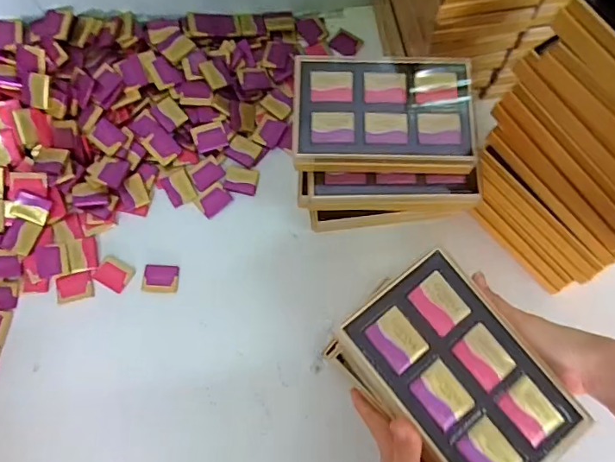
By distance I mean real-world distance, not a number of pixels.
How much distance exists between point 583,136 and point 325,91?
0.223 metres

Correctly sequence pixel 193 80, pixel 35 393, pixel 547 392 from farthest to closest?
pixel 193 80, pixel 35 393, pixel 547 392

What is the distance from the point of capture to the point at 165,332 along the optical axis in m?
0.569

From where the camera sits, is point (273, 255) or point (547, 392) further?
point (273, 255)

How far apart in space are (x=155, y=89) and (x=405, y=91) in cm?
33.1

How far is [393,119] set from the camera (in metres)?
0.447

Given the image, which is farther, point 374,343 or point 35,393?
point 35,393

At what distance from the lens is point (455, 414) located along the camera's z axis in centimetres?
33.6

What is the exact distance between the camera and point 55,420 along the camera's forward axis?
1.796 feet

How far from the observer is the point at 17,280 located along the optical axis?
585 mm

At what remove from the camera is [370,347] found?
34.8 centimetres

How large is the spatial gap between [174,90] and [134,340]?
309mm

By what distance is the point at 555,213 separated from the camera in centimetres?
46.0

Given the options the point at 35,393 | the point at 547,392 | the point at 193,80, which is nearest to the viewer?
the point at 547,392

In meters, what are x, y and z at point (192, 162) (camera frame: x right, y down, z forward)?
(-0.144, -0.086, 0.618)

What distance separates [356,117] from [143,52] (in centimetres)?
33.0

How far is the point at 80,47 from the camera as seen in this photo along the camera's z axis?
0.598m

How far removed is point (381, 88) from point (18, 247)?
456 mm

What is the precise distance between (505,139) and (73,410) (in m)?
0.542

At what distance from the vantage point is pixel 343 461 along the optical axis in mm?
526

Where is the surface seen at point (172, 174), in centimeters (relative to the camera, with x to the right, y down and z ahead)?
(-16.8, -7.0, 61.3)

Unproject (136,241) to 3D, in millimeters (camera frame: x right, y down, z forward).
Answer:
(-207, 13, 595)

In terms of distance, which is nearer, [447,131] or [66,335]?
[447,131]
